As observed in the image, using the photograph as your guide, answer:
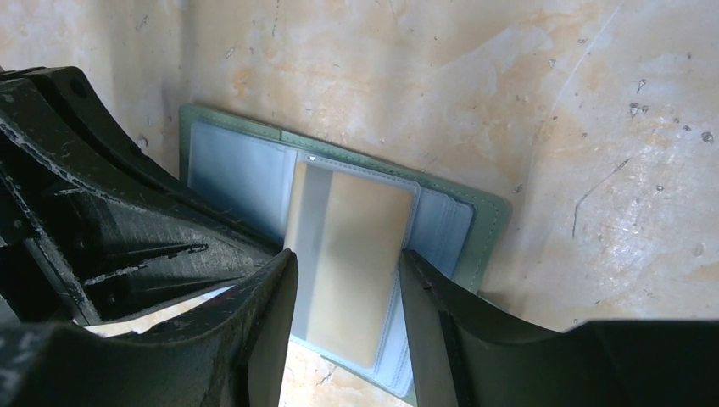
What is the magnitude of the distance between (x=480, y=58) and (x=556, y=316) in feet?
0.329

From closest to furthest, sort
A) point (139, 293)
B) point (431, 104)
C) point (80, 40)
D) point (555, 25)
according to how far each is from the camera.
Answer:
point (555, 25) → point (431, 104) → point (139, 293) → point (80, 40)

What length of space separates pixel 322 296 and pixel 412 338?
2.56 inches

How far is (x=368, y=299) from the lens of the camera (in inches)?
6.50

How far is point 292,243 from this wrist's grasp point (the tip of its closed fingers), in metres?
0.037

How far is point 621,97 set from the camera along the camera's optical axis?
11.5 cm

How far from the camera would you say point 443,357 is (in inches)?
3.06

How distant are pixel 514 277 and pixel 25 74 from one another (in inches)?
7.83

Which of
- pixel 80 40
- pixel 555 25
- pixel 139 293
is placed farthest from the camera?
pixel 80 40

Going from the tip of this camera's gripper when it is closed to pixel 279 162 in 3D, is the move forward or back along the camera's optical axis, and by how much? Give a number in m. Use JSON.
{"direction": "forward", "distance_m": 0.024}

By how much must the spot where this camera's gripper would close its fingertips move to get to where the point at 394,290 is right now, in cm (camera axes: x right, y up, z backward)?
(1.9, -1.6, -1.1)

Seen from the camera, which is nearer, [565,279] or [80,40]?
[565,279]

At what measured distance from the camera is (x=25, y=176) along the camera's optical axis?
0.126 m

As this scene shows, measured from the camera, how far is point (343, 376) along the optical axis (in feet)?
0.619

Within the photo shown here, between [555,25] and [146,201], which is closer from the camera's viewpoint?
[555,25]

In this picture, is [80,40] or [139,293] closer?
[139,293]

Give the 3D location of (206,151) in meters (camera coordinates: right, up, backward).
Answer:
(-0.080, 0.029, -0.191)

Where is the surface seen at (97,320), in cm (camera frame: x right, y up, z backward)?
(-11.3, -4.9, -15.5)

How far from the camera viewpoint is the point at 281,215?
177 millimetres

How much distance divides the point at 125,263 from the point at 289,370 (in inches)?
4.06

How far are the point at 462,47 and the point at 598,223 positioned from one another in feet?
0.256

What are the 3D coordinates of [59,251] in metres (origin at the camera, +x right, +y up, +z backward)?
(-0.114, -0.017, -0.138)

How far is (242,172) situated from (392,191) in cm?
7.9

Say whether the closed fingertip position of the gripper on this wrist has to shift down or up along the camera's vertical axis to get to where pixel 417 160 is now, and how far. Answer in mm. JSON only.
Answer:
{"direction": "up", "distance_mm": 39}

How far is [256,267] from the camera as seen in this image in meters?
0.172

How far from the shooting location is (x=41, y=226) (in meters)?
0.132

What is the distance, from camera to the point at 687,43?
10.6 centimetres
